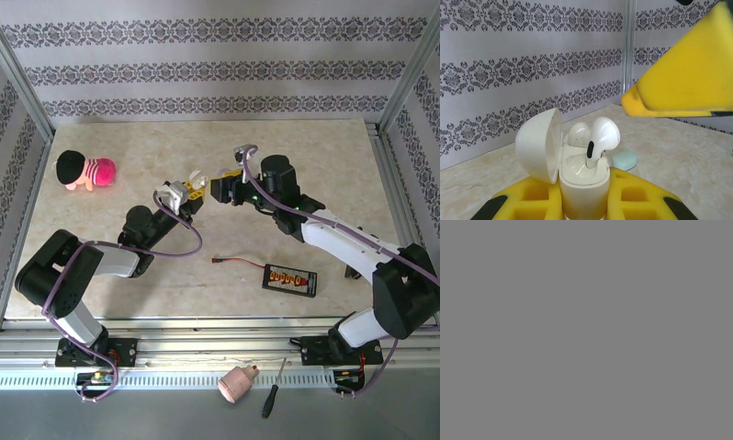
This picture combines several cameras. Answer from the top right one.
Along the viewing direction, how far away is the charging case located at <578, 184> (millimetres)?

Its depth is about 69 millimeters.

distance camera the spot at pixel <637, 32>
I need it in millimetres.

Its depth is about 747 millimeters.

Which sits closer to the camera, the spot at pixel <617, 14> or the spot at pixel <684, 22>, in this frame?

The spot at pixel <684, 22>, by the look of it.

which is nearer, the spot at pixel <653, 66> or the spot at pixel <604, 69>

That's the spot at pixel <653, 66>.

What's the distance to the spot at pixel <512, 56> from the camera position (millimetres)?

It's about 472 millimeters away.

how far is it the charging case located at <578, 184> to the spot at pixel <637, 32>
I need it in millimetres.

It's about 796 millimeters.

